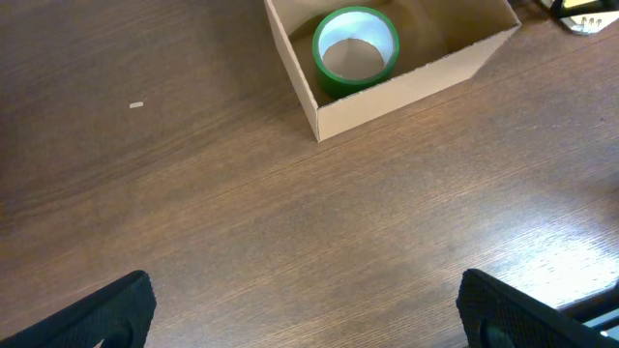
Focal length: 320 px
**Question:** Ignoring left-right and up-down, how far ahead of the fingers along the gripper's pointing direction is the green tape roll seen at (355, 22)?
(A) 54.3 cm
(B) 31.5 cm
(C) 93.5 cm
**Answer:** (B) 31.5 cm

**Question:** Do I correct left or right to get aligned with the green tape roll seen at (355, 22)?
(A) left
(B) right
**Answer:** (B) right

